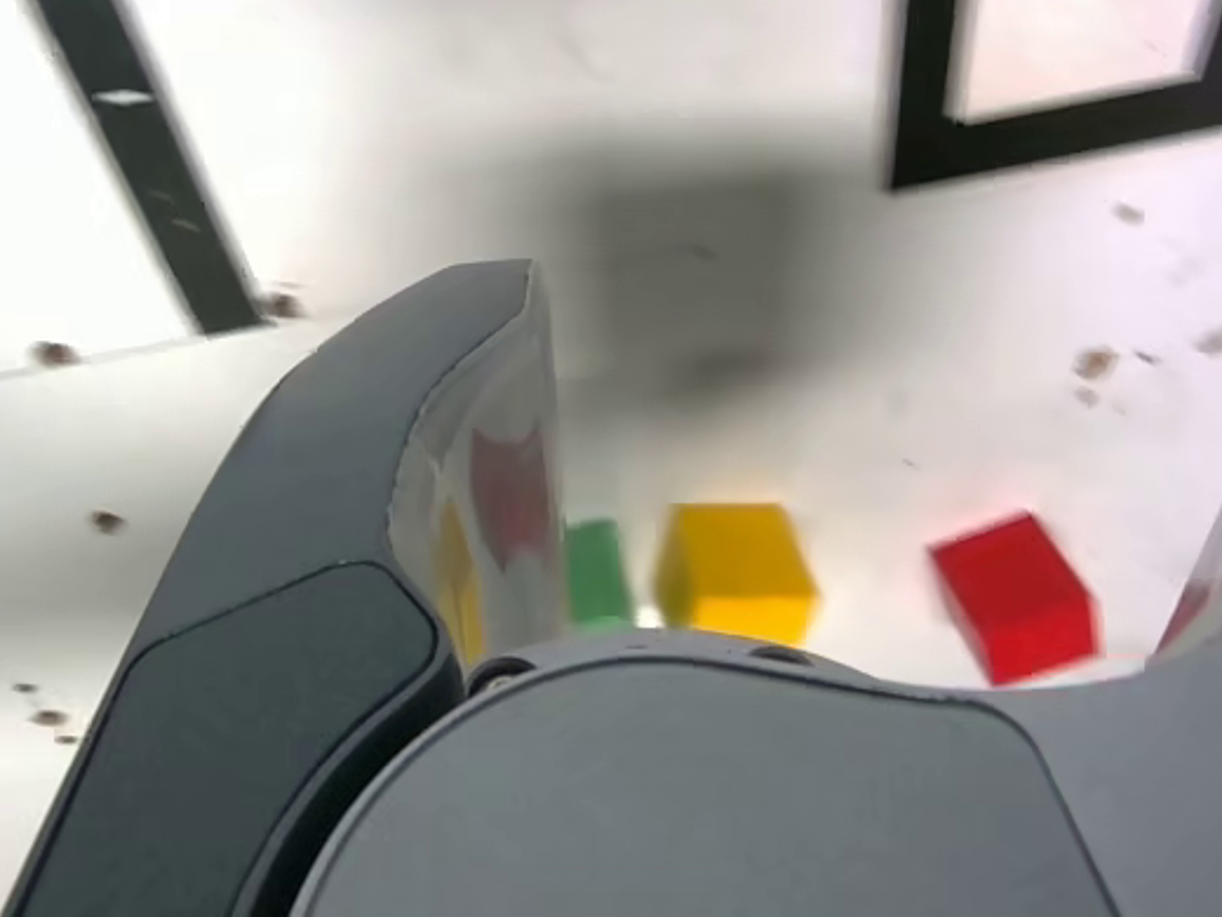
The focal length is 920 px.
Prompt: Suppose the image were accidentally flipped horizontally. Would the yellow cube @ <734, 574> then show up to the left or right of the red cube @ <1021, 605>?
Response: Right

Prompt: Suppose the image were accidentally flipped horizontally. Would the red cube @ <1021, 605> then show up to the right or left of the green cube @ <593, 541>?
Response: Left

